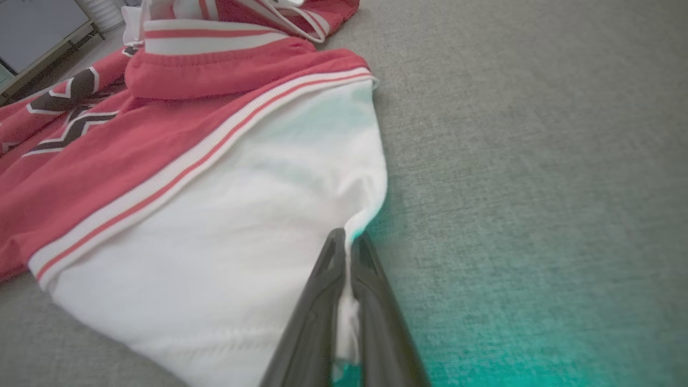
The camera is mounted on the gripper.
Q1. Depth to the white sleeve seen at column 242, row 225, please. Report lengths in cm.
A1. 9.9

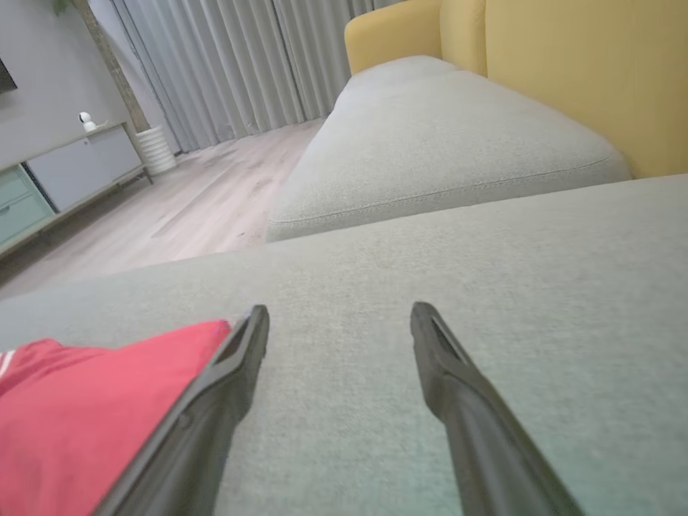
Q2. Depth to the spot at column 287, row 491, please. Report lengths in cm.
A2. 14.6

